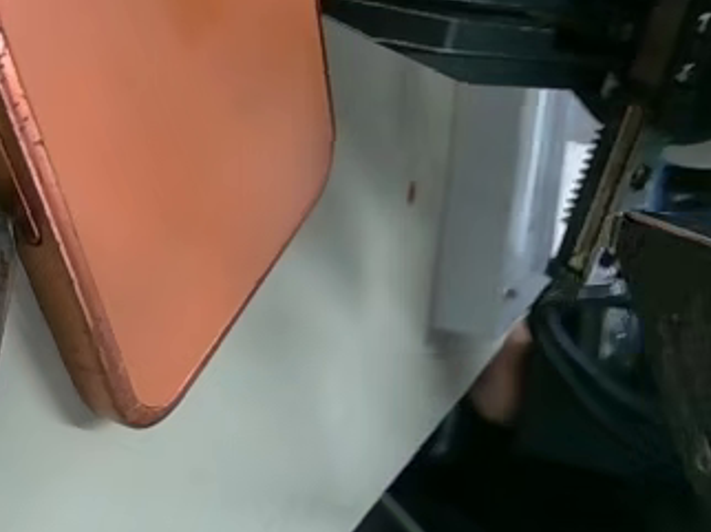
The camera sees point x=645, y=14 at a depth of 0.171 metres.
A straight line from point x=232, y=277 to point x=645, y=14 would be 0.096 metres long.
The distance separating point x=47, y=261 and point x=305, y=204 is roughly 0.071 metres.
